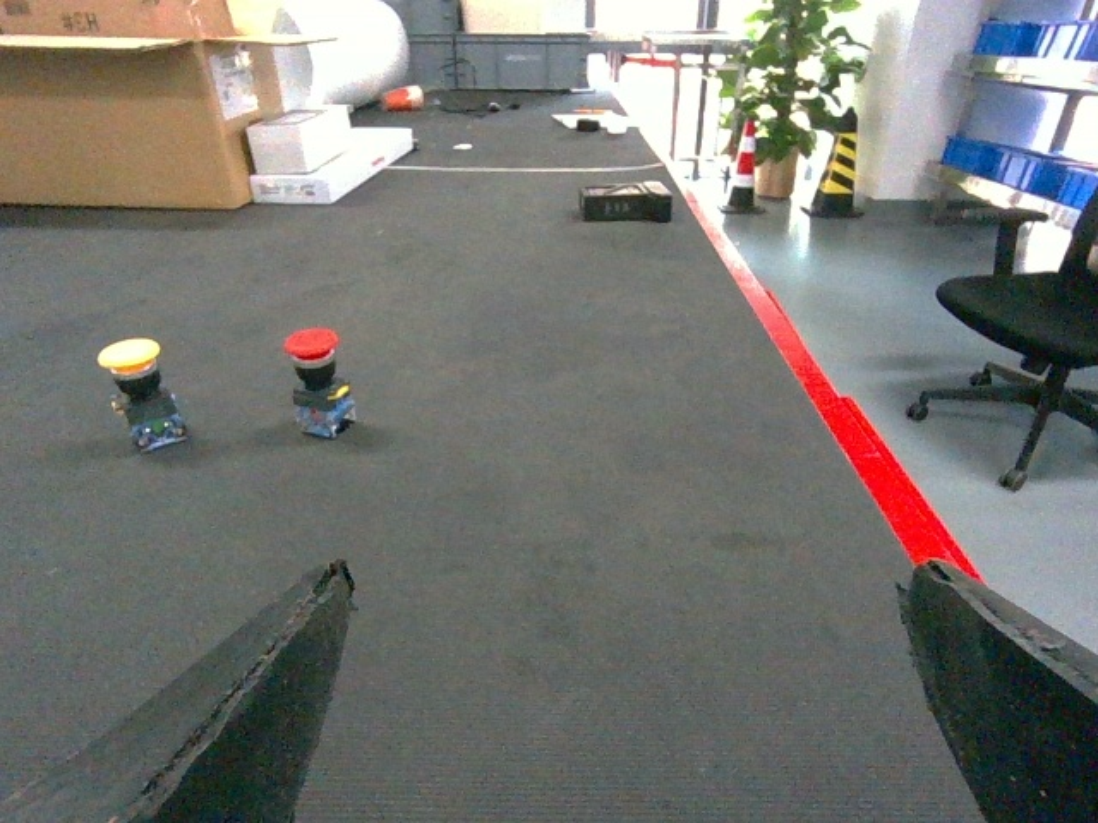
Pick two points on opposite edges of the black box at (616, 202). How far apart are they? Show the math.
Physical size ~ 14.3 cm
Edge pixels: (580, 202), (671, 202)
Size in pixels = 671 - 580 = 91 px
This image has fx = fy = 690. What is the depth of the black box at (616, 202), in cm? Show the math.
Distance = focal length * physical size / size in pixels = 690 * 14.3 / 91 = 108.4 cm
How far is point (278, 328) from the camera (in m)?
0.736
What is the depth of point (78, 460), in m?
0.514
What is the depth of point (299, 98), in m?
1.667
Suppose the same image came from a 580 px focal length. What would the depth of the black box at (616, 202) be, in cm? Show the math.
Distance = focal length * physical size / size in pixels = 580 * 14.3 / 91 = 91.1 cm
